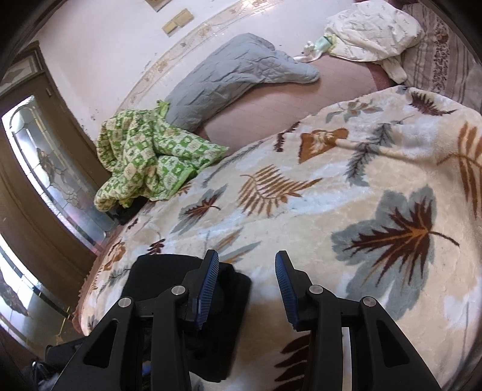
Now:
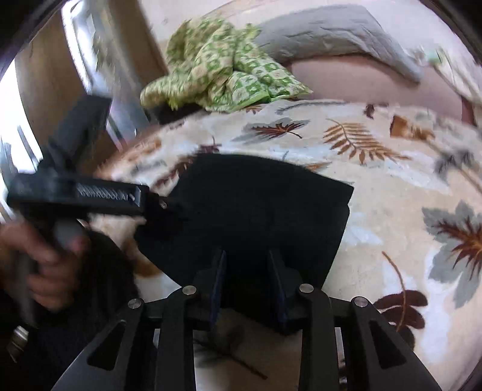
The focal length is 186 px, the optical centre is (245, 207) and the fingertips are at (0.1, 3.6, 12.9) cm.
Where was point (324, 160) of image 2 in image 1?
[237, 227]
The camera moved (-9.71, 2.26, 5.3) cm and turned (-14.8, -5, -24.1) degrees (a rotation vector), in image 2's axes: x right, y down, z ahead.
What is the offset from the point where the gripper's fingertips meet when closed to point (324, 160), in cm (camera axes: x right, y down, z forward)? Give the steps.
Same point in image 1: (237, 227)
Lens distortion: too large to triangulate
Depth by eye ≈ 24.1 cm
Right of the camera ≈ 11.2 cm
Down from the camera ≈ -6.7 cm
From the fingertips = (right, down, depth) − fingertips = (11.2, -6.7, 24.1) − (0.1, 3.6, 12.9) = (11.1, -10.3, 11.2) cm
Would the fingertips close on that exact spot? no
